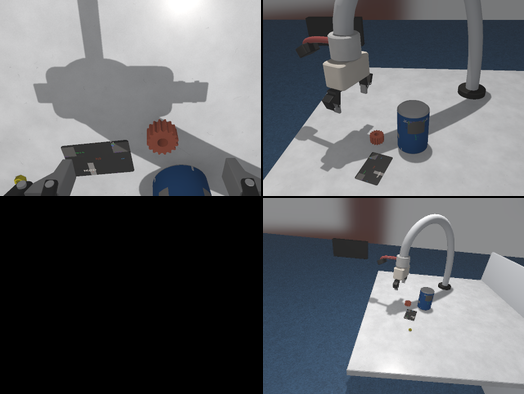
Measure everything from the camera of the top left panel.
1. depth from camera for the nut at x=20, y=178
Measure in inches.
12.0
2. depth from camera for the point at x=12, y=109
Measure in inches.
10.1
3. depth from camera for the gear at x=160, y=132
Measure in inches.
9.2
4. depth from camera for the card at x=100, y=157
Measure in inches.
11.2
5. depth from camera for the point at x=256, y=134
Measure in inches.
9.9
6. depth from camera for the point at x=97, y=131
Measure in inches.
10.4
